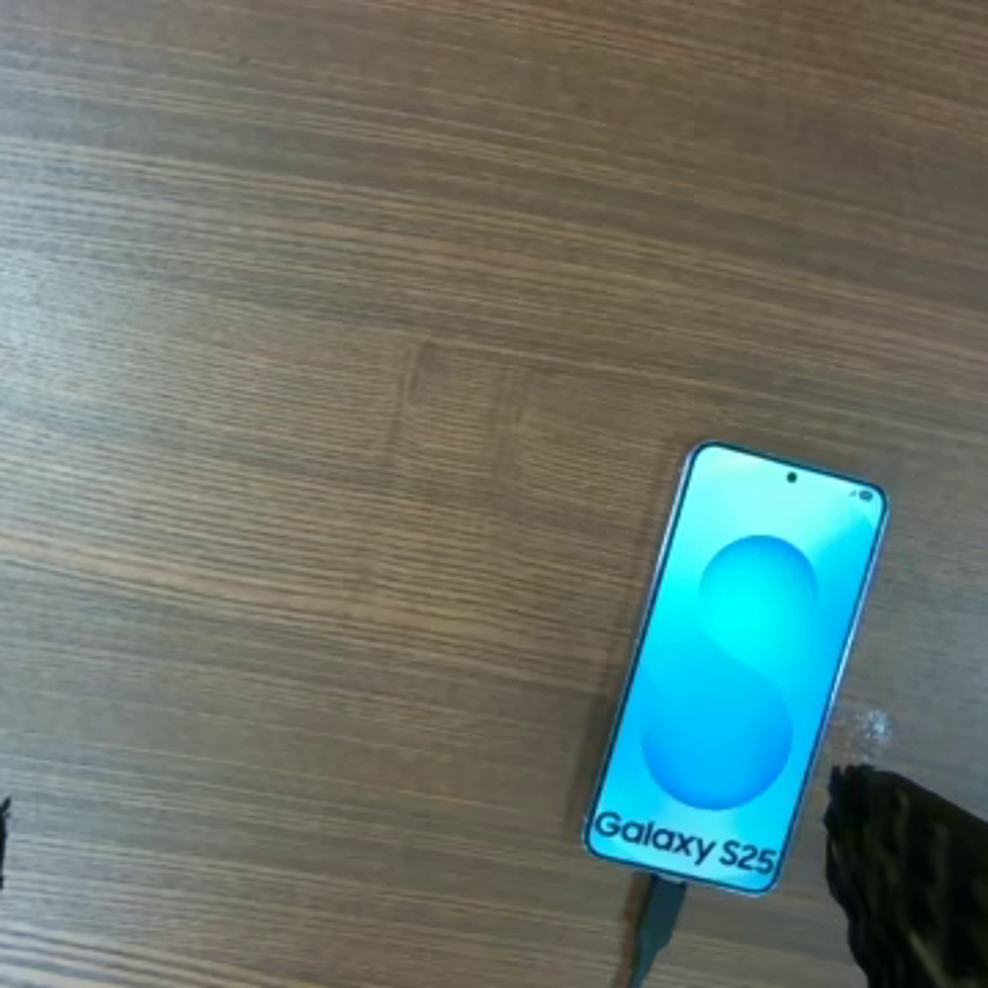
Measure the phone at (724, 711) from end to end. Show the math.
Actual size ≈ 14.4 cm
Endpoints: (679, 876), (792, 466)
Size in the image = √((792 - 679)² + (876 - 466)²) = 425 px
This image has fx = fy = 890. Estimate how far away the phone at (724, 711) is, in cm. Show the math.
Depth = focal length · actual size / size in the image = 890 · 14.4 / 425 = 30.2 cm
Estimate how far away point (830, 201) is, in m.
0.299
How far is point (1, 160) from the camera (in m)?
0.286
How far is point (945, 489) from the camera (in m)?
0.307
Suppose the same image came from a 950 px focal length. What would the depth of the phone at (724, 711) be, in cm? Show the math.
Depth = focal length · actual size / size in the image = 950 · 14.4 / 425 = 32.2 cm
